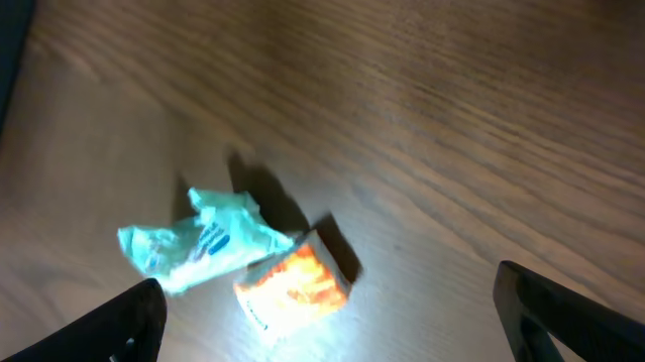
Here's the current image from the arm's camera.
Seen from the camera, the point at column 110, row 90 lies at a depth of eleven inches.
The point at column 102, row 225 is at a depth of twelve inches.
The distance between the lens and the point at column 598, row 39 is eight inches.
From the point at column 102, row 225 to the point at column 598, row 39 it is sixteen inches.
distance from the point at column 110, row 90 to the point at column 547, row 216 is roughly fourteen inches
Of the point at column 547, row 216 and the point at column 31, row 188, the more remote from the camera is the point at column 31, row 188.
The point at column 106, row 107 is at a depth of eleven inches.
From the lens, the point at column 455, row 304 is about nine inches away.
